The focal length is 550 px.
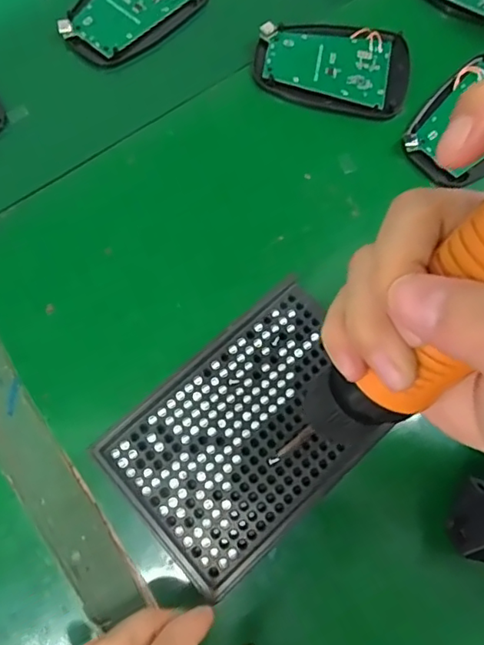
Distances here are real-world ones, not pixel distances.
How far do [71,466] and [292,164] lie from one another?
212mm

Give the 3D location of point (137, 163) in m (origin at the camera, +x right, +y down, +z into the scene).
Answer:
(-0.063, -0.095, 0.324)

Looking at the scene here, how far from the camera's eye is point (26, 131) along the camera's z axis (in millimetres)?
339

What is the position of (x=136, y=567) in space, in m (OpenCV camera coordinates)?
(-0.052, 0.120, 0.267)

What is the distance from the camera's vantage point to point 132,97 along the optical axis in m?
0.349

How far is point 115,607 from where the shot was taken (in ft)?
0.849

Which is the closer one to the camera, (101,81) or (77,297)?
(77,297)

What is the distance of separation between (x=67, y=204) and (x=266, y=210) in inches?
4.58

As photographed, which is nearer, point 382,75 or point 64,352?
point 64,352

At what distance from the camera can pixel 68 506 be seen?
0.272 m

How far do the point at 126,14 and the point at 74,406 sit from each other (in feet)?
0.843

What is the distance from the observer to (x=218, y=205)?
0.324 metres

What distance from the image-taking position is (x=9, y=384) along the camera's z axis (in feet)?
0.948

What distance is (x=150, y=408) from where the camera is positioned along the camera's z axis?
272 mm

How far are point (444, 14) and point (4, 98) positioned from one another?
29.1 cm

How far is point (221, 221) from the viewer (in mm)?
324

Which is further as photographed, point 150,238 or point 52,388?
point 150,238

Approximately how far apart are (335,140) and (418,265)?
0.690ft

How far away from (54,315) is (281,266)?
132 millimetres

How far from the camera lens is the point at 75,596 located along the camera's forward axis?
10.18 inches

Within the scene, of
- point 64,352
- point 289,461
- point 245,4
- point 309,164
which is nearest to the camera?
point 289,461

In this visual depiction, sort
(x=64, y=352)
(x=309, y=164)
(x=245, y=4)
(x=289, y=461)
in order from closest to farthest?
1. (x=289, y=461)
2. (x=64, y=352)
3. (x=309, y=164)
4. (x=245, y=4)

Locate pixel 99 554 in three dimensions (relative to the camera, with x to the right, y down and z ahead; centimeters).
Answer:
(-7.0, 11.4, 26.6)
